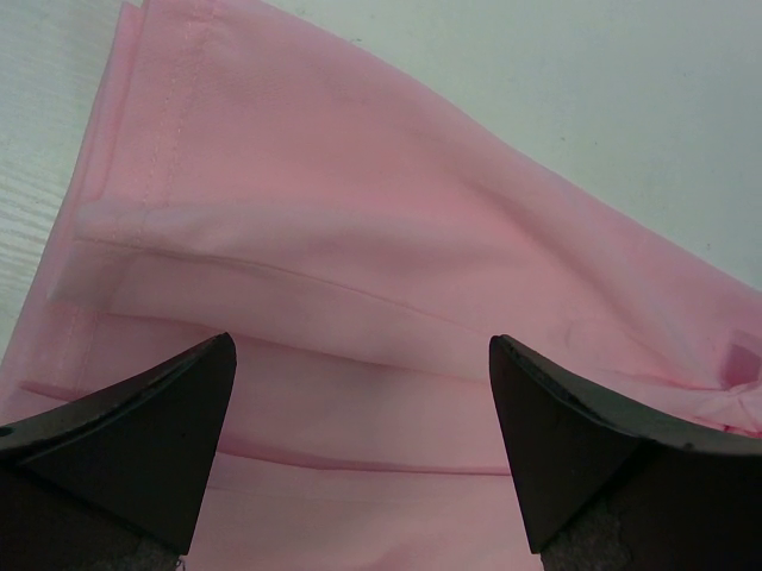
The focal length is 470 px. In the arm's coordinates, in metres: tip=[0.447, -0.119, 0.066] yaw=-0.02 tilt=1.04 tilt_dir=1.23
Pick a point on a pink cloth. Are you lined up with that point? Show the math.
Pink cloth: at (274, 190)
Where the gripper would land if lowered straight down: (313, 339)
Offset right in the image ≈ -0.018 m
Offset up in the image ≈ 0.059 m
Image right, in the arm's axes = (cos(yaw), sin(yaw)) = (cos(-0.02), sin(-0.02)) = (1.000, -0.020)
Image up, in the arm's axes = (-sin(yaw), cos(yaw)) = (0.020, 1.000)
Move = offset right × image right + offset up × image up = -0.018 × (1.000, -0.020) + 0.059 × (0.020, 1.000) = (-0.017, 0.059) m
Target = tip + move = (0.447, -0.119) + (-0.017, 0.059) = (0.430, -0.060) m
Distance to move = √((-0.017)² + 0.059²) = 0.061 m
Lined up (within 0.02 m)? 0.061 ≥ 0.02, so no
